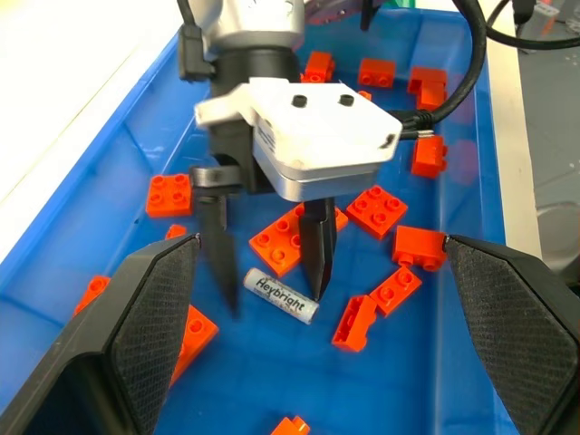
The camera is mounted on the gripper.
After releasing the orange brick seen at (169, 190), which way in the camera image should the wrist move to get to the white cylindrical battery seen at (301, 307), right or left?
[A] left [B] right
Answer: [B] right
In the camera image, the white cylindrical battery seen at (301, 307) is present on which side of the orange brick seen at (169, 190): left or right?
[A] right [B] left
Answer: [A] right
